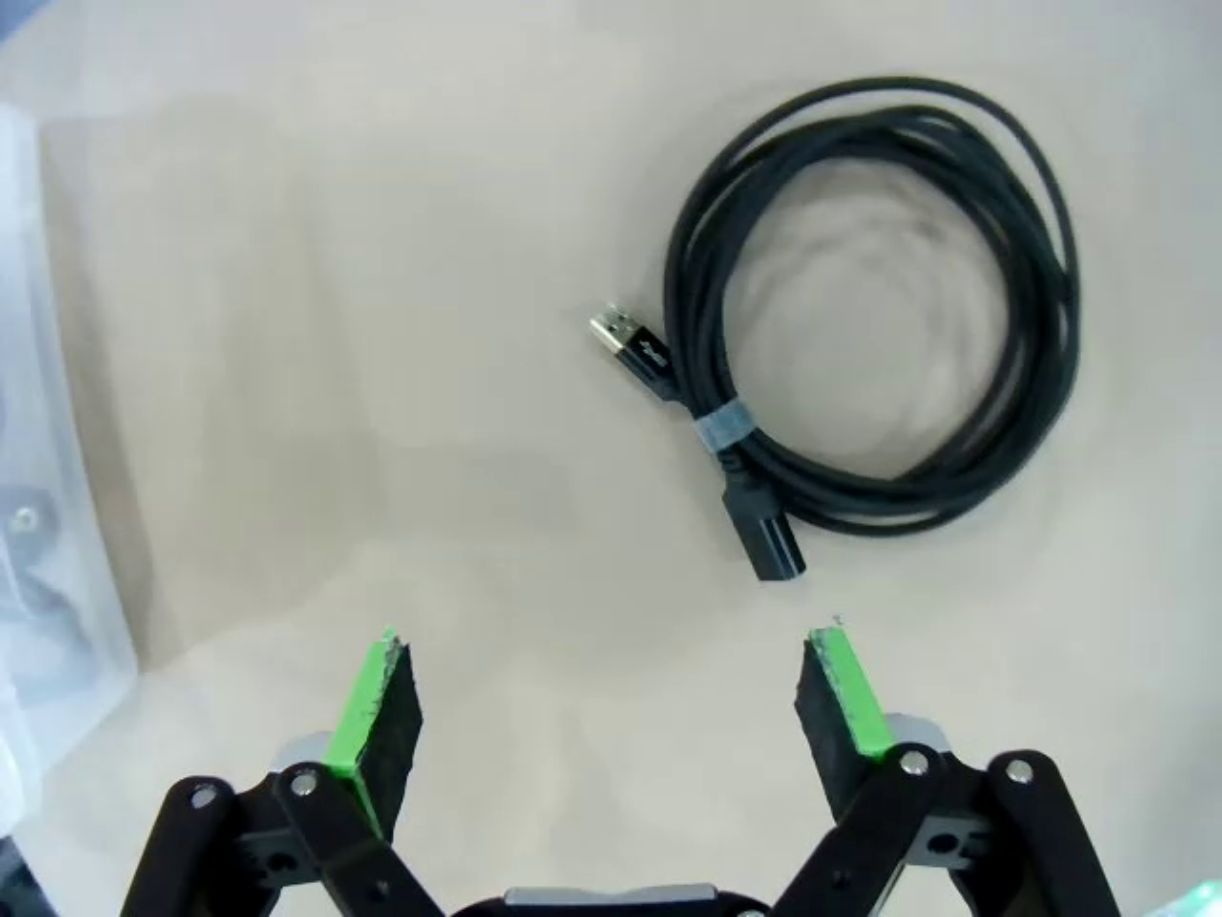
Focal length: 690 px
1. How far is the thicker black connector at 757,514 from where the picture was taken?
The thicker black connector at 757,514 is at a depth of 0.203 m.
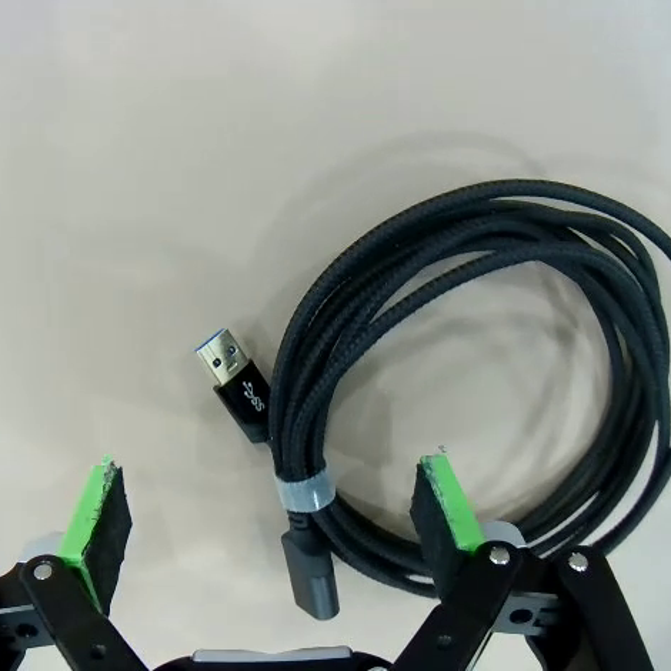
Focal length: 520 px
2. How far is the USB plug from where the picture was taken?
The USB plug is at a depth of 0.150 m.
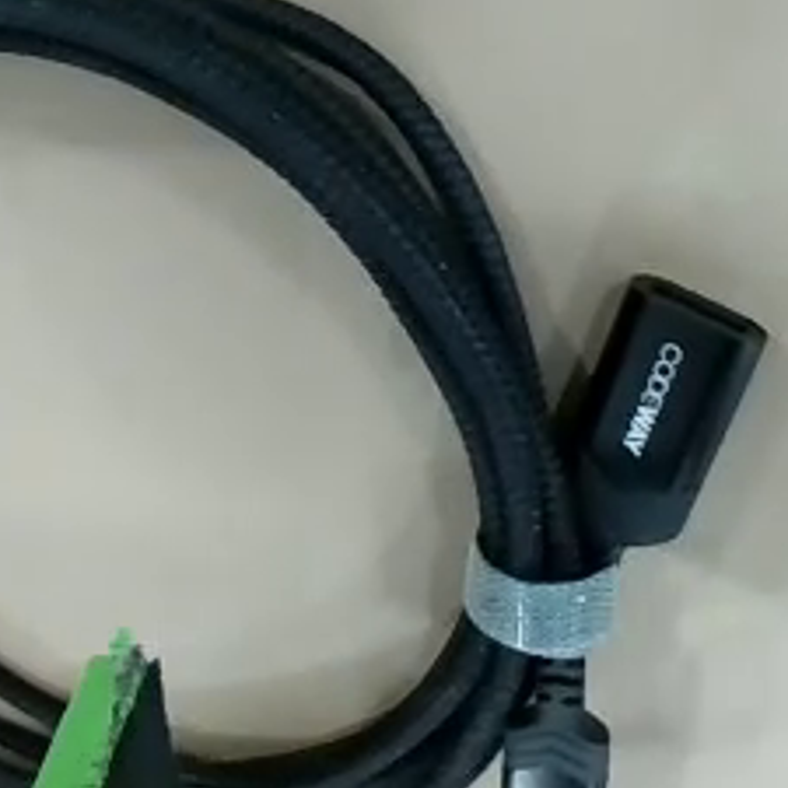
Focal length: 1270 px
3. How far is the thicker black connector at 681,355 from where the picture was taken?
The thicker black connector at 681,355 is at a depth of 0.149 m.
